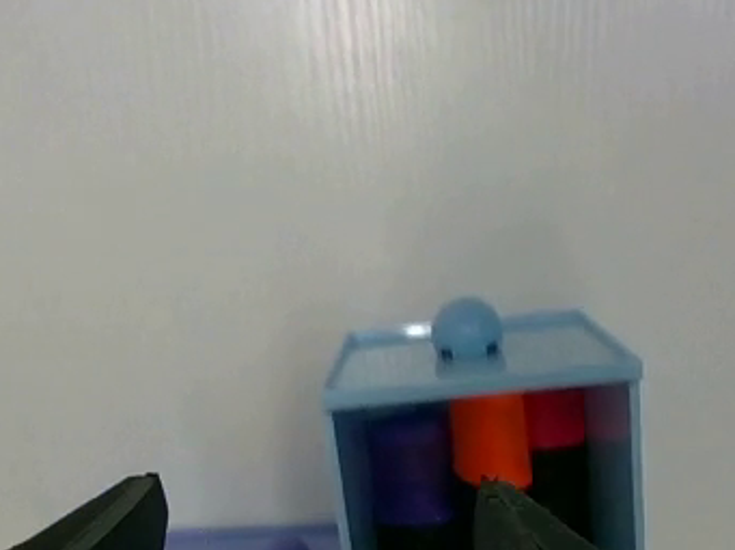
In the camera's view, which way, right or left, should the orange-capped highlighter @ (488, 421) be pushed to move it away from the gripper?
right
To look directly at the orange-capped highlighter @ (488, 421), should a person sharing the camera's viewpoint turn right or left?
right
